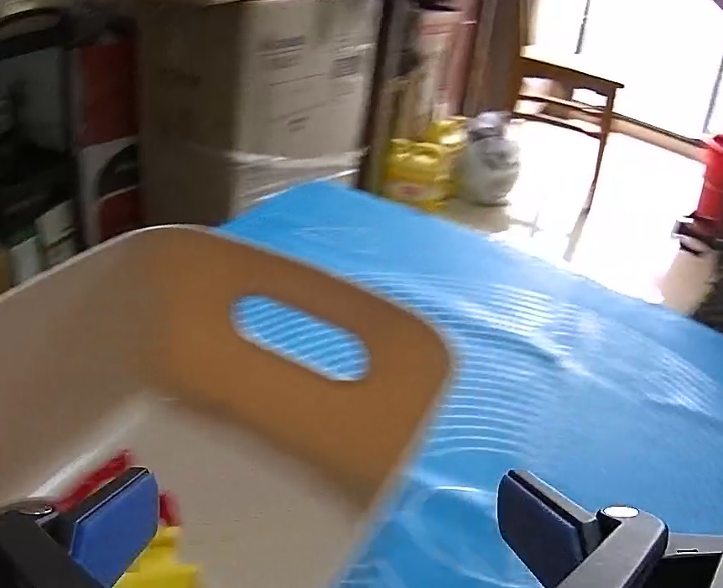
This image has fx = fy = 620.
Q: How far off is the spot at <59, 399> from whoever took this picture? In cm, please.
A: Depth: 32.1cm.
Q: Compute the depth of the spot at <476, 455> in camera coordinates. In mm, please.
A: Looks like 391mm.
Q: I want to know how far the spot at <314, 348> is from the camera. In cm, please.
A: Around 46.3cm.
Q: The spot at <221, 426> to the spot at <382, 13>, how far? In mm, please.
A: Around 1073mm, point to point.
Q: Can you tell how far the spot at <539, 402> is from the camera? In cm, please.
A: Roughly 44.1cm.
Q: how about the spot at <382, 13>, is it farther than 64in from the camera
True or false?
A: False.
